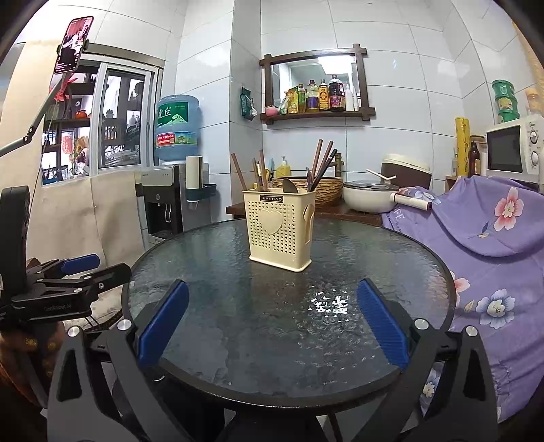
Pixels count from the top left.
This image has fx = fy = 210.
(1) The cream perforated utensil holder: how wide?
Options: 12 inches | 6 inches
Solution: 6 inches
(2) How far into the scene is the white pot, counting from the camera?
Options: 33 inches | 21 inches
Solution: 33 inches
